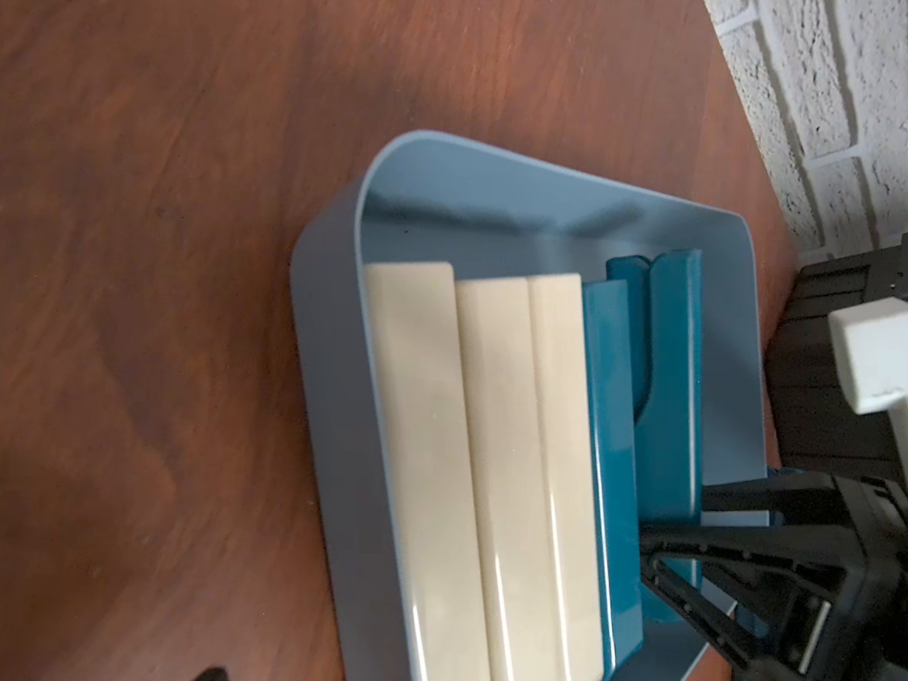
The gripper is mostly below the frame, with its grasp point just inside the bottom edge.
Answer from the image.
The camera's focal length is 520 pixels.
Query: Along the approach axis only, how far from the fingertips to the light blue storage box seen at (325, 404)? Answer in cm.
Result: About 4.6 centimeters
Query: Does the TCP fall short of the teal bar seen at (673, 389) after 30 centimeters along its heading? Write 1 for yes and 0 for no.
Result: 0
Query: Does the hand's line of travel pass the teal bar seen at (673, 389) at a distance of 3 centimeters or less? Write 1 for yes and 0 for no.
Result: 0
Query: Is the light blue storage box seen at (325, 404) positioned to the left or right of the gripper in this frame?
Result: Left
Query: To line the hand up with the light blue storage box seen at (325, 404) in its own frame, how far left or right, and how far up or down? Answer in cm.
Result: Left by 4.1 centimeters, up by 2.7 centimeters
